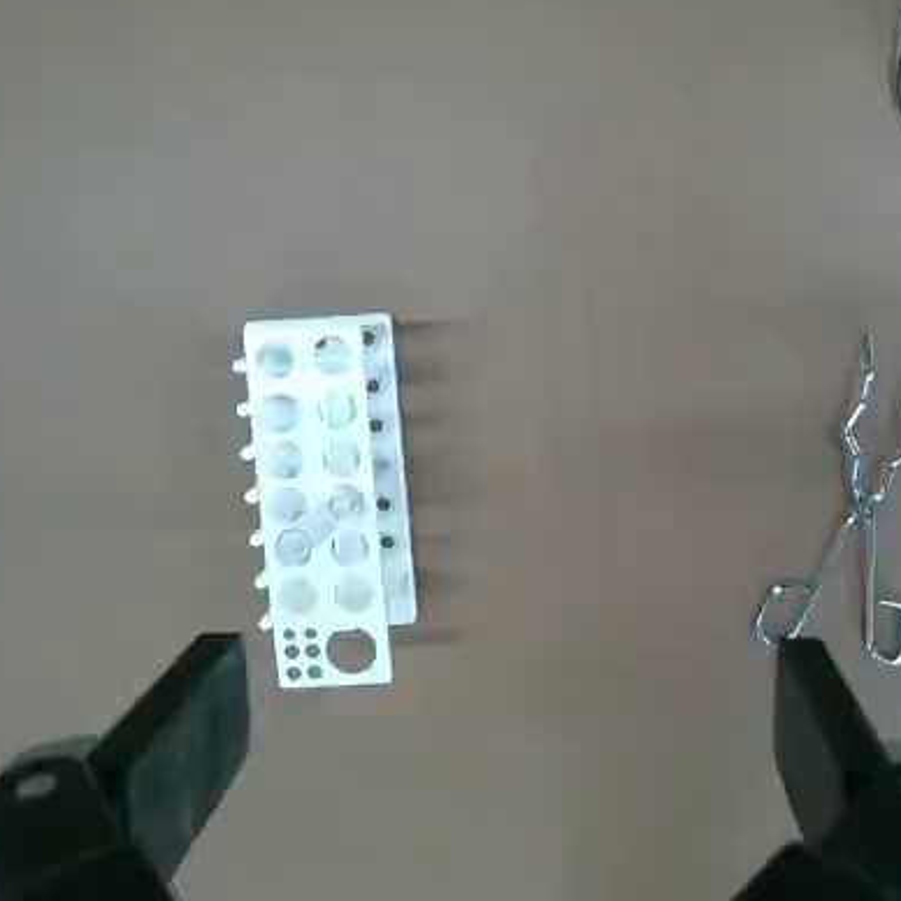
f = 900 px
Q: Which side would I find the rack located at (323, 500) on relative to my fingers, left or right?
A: left
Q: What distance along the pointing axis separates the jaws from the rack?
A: 14.7 inches
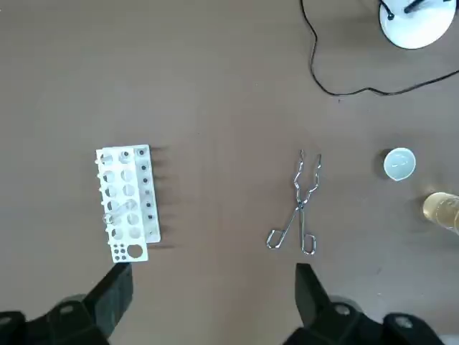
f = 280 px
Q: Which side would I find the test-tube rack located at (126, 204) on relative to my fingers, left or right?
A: left
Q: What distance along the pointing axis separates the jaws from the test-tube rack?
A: 14.2 inches
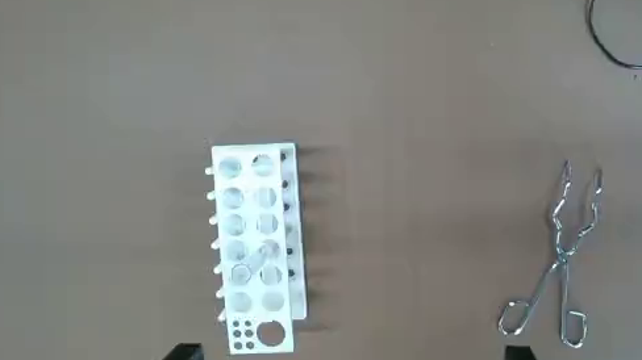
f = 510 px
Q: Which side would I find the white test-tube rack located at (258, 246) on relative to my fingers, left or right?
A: left
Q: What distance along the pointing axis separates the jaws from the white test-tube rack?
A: 14.7 inches
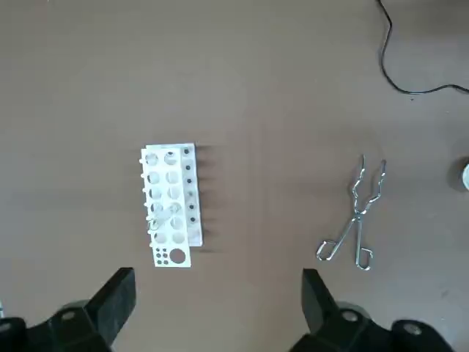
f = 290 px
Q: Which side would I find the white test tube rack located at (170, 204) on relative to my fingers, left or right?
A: left
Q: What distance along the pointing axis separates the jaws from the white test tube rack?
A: 13.5 inches
